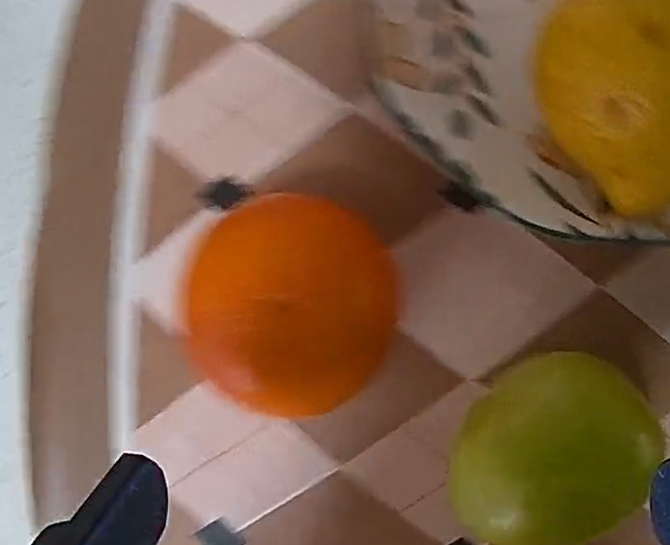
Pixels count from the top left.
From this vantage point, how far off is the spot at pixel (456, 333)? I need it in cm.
18.4 cm

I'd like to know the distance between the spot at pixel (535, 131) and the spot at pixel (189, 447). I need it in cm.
15.7 cm

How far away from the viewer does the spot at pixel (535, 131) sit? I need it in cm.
17.7 cm

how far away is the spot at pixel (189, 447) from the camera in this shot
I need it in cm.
19.8 cm

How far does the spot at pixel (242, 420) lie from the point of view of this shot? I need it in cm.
19.5 cm

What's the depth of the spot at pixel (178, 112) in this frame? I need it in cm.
21.1 cm

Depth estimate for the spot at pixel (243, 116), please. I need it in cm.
20.6 cm

